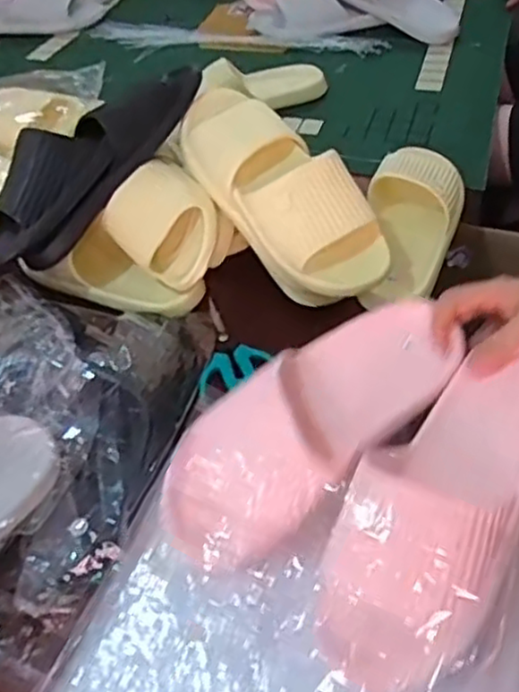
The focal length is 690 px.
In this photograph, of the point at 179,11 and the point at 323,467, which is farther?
the point at 179,11

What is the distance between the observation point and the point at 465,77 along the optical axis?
1.041 meters

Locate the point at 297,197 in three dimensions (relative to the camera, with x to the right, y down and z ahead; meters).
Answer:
(0.038, -0.146, 0.661)

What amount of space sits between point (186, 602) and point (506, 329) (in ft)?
0.997

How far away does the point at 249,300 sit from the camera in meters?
0.988

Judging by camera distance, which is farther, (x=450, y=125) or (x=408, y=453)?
(x=450, y=125)

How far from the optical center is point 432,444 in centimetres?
48.8

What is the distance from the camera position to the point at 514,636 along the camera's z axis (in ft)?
1.414

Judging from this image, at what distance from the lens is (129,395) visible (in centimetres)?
63.4

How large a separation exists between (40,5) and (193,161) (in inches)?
31.81

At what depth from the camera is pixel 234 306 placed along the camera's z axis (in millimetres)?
996

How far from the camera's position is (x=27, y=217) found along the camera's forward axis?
27.42 inches

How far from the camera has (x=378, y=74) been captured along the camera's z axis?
105.4 centimetres

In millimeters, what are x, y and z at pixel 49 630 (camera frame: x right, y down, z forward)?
(-148, 202, 548)

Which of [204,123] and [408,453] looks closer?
[408,453]

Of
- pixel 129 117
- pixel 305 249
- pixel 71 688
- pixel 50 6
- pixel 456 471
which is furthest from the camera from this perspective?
pixel 50 6

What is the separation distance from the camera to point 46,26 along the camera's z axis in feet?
4.312

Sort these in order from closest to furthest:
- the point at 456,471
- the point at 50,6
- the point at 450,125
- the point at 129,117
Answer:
the point at 456,471 < the point at 129,117 < the point at 450,125 < the point at 50,6

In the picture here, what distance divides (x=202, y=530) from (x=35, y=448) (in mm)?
162

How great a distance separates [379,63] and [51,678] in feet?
3.106

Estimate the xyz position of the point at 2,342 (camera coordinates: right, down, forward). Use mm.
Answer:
(-238, -7, 686)

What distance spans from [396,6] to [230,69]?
378 mm

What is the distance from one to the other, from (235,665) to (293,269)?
0.337m
